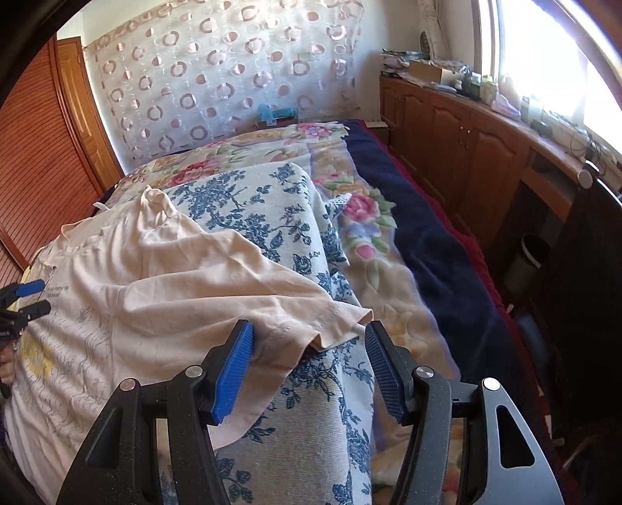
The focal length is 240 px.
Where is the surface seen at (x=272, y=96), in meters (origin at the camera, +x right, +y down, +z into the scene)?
(-0.276, -1.316, 1.524)

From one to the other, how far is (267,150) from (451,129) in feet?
3.12

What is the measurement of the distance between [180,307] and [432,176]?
5.060 ft

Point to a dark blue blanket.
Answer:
(408, 218)

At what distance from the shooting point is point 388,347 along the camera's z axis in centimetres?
9.0

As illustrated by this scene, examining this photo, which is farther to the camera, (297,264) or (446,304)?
(446,304)

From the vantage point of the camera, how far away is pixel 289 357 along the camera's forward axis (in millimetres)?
117

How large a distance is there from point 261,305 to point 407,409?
0.09 meters

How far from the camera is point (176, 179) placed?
3.171 feet

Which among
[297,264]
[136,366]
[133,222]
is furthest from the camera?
[133,222]

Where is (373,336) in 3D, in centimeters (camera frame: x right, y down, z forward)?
(2.8, 2.9, 9.8)

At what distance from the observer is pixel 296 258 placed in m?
0.19

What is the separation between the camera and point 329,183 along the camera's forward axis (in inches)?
30.57

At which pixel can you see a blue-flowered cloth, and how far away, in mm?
[253,206], 248 mm

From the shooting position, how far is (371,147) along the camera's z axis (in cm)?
95.2

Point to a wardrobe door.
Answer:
(47, 175)

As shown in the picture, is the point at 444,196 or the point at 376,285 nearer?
the point at 376,285

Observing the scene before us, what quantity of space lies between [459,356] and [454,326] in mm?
58

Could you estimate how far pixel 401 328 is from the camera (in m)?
0.39

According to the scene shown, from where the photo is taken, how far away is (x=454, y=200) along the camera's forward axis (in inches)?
44.95
